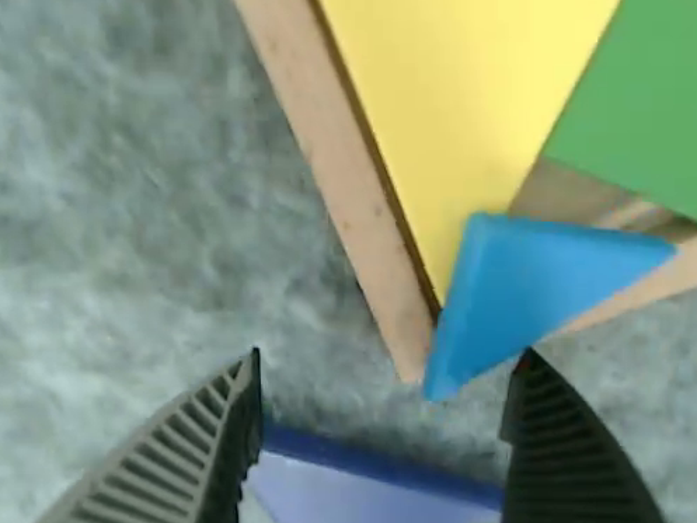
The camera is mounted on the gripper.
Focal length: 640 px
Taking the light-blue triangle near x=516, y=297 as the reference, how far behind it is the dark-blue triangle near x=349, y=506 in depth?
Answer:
2.9 cm.
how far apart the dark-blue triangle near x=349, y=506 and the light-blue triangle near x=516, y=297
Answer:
5.9 cm.
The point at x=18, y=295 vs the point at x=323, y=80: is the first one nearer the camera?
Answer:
No.
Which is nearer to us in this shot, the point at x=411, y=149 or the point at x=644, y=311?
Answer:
The point at x=411, y=149.
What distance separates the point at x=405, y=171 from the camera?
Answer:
10.1 cm.
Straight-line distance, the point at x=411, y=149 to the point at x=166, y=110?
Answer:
3.9 cm.
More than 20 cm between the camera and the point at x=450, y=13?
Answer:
No.
